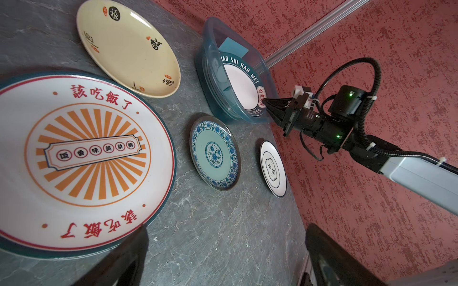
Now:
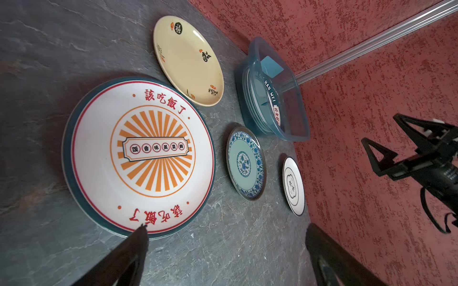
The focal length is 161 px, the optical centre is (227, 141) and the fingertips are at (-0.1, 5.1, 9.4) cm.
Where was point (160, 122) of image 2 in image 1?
[99, 121]
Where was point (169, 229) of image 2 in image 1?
[119, 238]
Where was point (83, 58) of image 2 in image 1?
out of view
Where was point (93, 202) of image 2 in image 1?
[2, 228]
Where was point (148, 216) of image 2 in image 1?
[89, 229]
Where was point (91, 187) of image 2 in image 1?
out of view
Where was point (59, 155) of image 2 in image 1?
out of view
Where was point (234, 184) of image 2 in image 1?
[202, 177]
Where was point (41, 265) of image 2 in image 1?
out of view
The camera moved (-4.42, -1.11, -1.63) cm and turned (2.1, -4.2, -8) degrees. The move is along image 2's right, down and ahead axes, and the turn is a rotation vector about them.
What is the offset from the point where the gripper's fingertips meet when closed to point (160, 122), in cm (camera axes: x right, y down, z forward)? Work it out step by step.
In image 1: (99, 121)
Lens distortion: small
Corrected for the turn = (99, 121) rotated by (-2.1, 4.2, 8) degrees = (121, 112)
Disparity in x = 121 - 160 = -39 px
Pixels from centre = 121 - 227 = -106 px
Depth = (focal length × move right - pixels from centre × move ahead) / disparity = (161 × (-4.42) - (-106) × (-1.63)) / (-39) = (-711.62 - 172.78) / (-39) = -884.4 / (-39) = 22.7 cm
Right of the camera = (x - centre x) × depth / focal length = (160 - 227) × 22.7 / 161 = -9.4 cm
Down from the camera = (y - centre y) × depth / focal length = (122 - 141) × 22.7 / 161 = -2.7 cm
From the fingertips = (right, down, depth) - fingertips = (-9.4, -2.7, 22.7) - (-0.1, 5.1, 9.4) = (-9.3, -7.8, 13.3) cm
Would the fingertips close on that exact spot? no
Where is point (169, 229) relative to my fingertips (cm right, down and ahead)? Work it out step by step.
In image 1: (119, 238)
Lens distortion: small
Corrected for the turn = (119, 238) rotated by (-2.1, 4.2, 8) degrees = (121, 226)
Disparity in x = 121 - 169 = -48 px
Pixels from centre = 121 - 227 = -106 px
Depth = (focal length × move right - pixels from centre × move ahead) / disparity = (161 × (-4.42) - (-106) × (-1.63)) / (-48) = (-711.62 - 172.78) / (-48) = -884.4 / (-48) = 18.4 cm
Right of the camera ≈ -6.6 cm
Down from the camera ≈ 9.4 cm
From the fingertips = (right, down, depth) - fingertips = (-6.6, 9.4, 18.4) - (-0.1, 5.1, 9.4) = (-6.5, 4.3, 9.0) cm
Would the fingertips close on that exact spot? no
